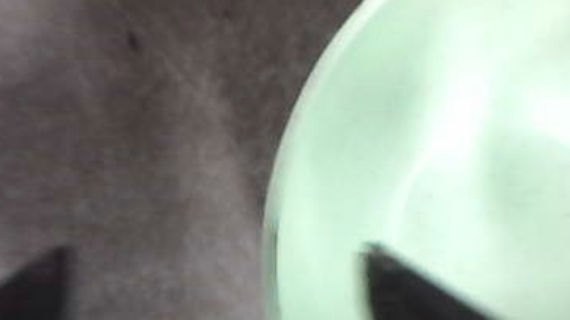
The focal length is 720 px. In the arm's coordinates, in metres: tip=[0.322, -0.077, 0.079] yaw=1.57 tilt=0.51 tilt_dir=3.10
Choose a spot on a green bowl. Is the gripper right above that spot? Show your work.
Green bowl: pixel (506, 155)
Going straight down, the gripper lands at: (211, 256)
Gap right in the image ≈ 0.084 m
Gap up in the image ≈ 0.028 m
Image right, in the arm's axes = (cos(yaw), sin(yaw)) = (cos(1.57), sin(1.57)) = (0.001, 1.000)
Image up, in the arm's axes = (-sin(yaw), cos(yaw)) = (-1.000, 0.001)
Move = gap right × image right + gap up × image up = 0.084 × (0.001, 1.000) + 0.028 × (-1.000, 0.001) = (-0.028, 0.084) m
Goal = tip + move = (0.322, -0.077) + (-0.028, 0.084) = (0.294, 0.007) m
Length of the move = √((-0.028)² + 0.084²) = 0.089 m
Lined up (within 0.02 m)? 0.089 ≥ 0.02, so no
